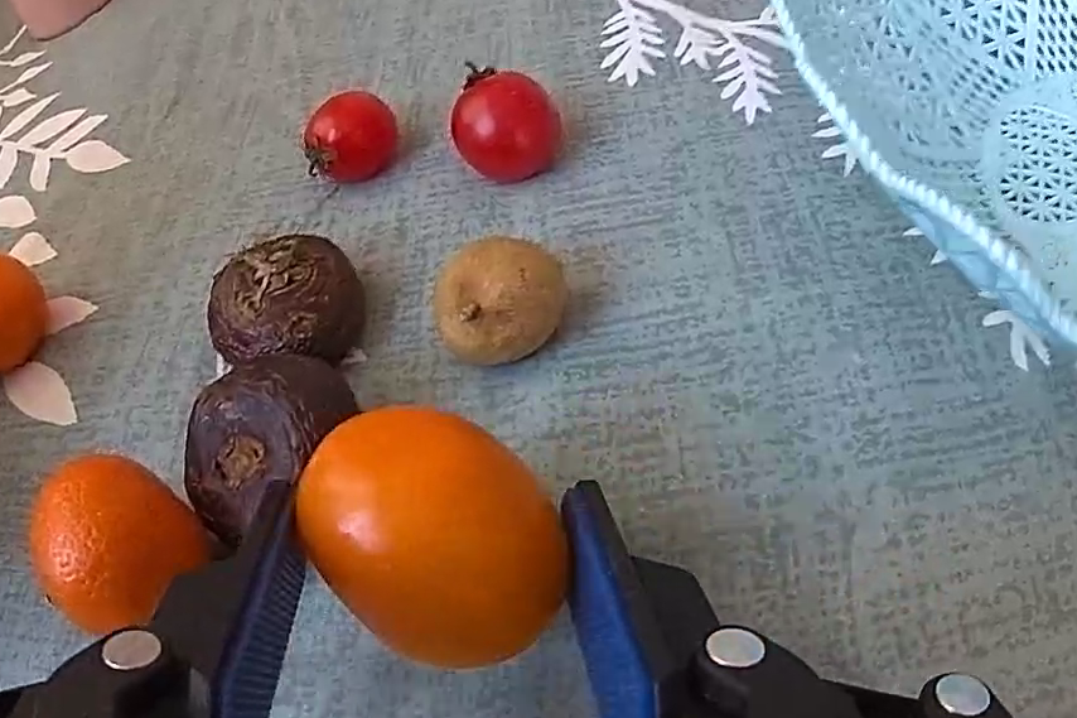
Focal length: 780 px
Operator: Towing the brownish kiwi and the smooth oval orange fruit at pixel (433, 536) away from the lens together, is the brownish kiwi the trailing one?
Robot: No.
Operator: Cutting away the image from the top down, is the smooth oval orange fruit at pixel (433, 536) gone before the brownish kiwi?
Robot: No.
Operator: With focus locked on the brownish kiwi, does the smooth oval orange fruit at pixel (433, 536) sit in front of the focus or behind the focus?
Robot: In front of the focus.
